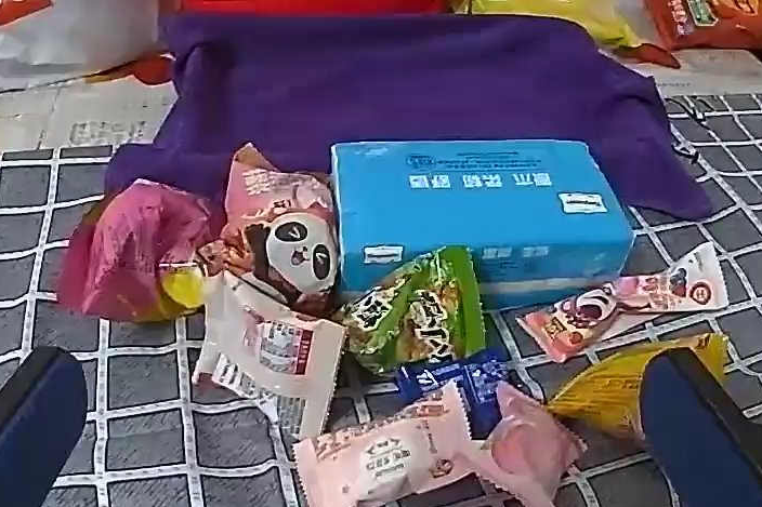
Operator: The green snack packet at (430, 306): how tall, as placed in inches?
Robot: approx. 1.9 inches
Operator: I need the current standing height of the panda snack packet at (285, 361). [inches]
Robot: approx. 2.0 inches
